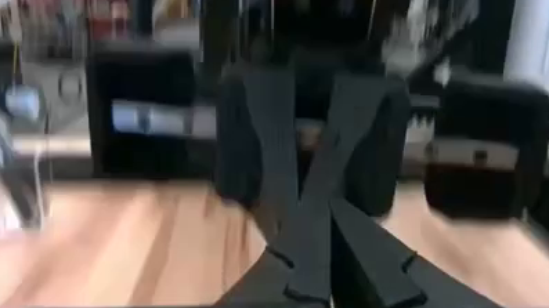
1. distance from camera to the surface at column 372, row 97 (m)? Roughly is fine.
roughly 0.16 m
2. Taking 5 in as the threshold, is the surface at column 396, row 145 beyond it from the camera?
yes
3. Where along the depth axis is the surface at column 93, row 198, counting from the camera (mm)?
roughly 552 mm
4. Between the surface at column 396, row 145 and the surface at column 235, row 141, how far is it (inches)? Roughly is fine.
roughly 2 in
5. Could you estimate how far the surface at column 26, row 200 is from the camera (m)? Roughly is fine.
roughly 0.47 m
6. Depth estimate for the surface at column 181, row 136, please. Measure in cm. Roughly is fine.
roughly 19 cm
